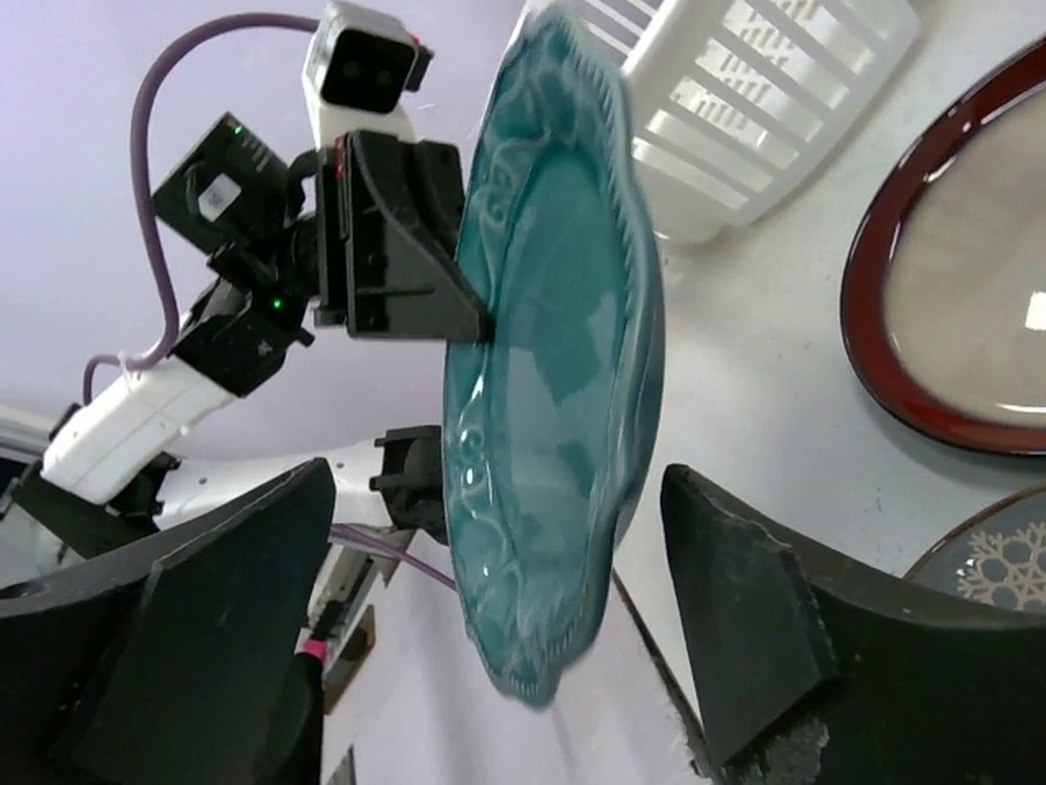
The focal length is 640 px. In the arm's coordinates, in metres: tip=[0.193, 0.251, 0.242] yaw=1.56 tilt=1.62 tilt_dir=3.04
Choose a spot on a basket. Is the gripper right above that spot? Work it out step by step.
Basket: pixel (749, 89)
Spot straight below the gripper: (1021, 678)
Gap right in the picture ≈ 0.061 m (measured in the arm's xy plane; from this camera angle, the point appears left of the landing spot)
Gap up in the picture ≈ 0.299 m
Picture right, in the arm's axes = (cos(yaw), sin(yaw)) = (cos(1.56), sin(1.56)) = (0.011, 1.000)
Picture up, in the arm's axes = (-sin(yaw), cos(yaw)) = (-1.000, 0.011)
Move = gap right * picture right + gap up * picture up = 0.061 * (0.011, 1.000) + 0.299 * (-1.000, 0.011) = (-0.298, 0.064) m
Goal = tip + move = (0.193, 0.251) + (-0.298, 0.064) = (-0.105, 0.315) m
Length of the move = sqrt((-0.298)^2 + 0.064^2) = 0.305 m
Lined up (within 0.02 m)? 0.305 >= 0.02, so no
